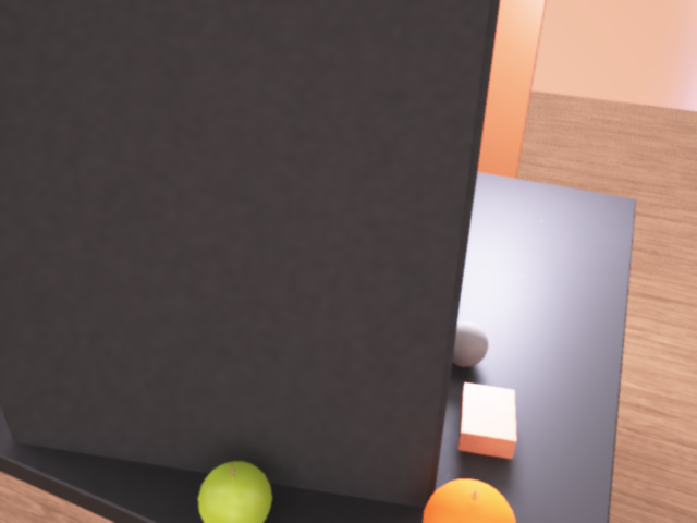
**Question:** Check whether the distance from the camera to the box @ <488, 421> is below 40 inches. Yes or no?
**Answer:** Yes.

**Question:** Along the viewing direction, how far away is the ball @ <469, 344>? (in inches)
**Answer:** 29.7

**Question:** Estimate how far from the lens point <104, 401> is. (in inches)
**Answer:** 24.0

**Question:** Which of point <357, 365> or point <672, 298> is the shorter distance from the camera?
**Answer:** point <357, 365>

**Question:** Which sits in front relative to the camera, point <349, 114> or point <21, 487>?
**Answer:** point <349, 114>

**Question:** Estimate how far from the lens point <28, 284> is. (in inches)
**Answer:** 21.7

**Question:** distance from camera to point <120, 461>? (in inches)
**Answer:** 25.5

